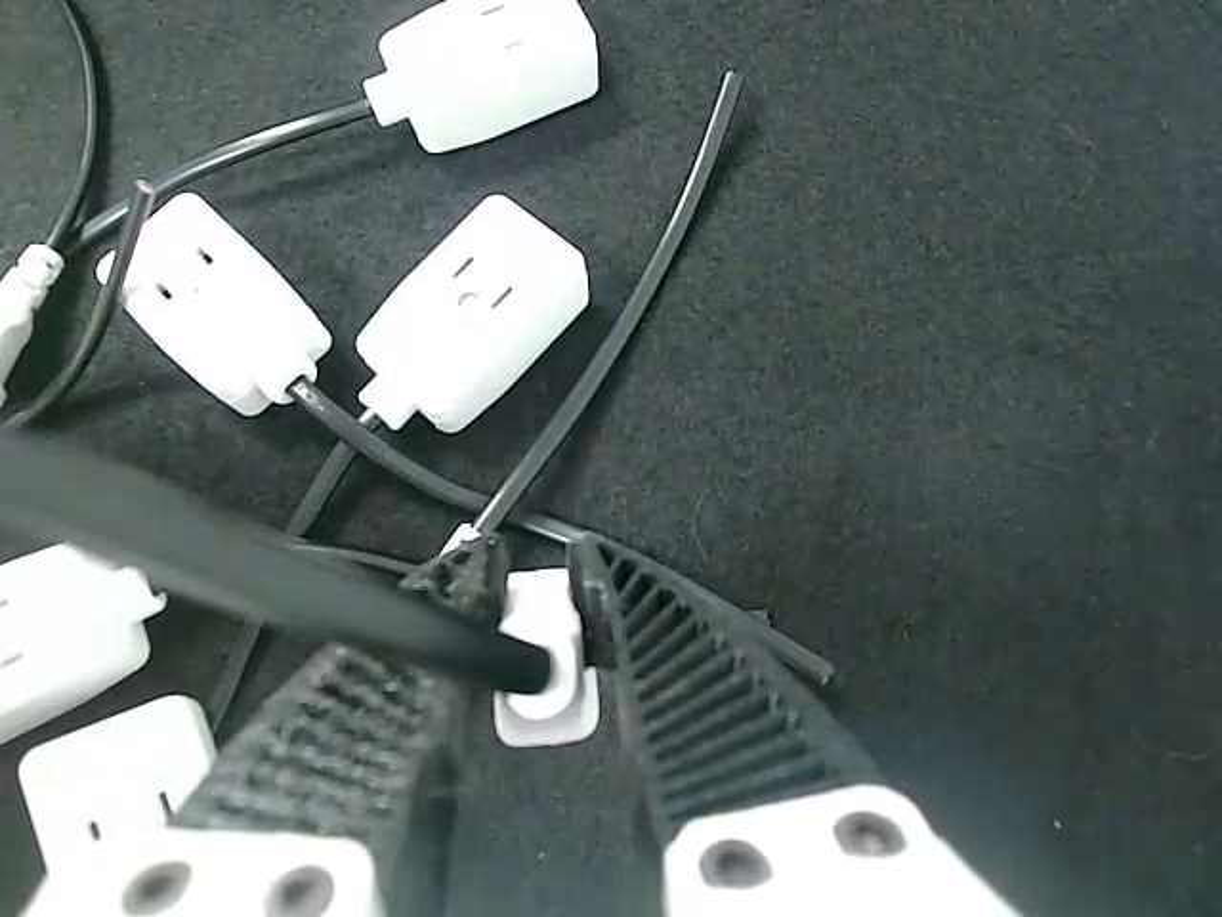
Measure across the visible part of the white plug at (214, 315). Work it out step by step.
Real size ~ 3.1 cm
Edges: (171, 359), (269, 261)
Size in pixels = sqrt((269 - 171)**2 + (359 - 261)**2) = 139 px
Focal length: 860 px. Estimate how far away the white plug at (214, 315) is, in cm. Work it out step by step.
Depth = focal length * real size / size in pixels = 860 * 3.1 / 139 = 19.2 cm
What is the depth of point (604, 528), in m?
0.192
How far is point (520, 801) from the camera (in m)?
0.177
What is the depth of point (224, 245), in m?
0.196
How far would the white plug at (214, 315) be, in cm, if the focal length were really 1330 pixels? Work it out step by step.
Depth = focal length * real size / size in pixels = 1330 * 3.1 / 139 = 29.7 cm
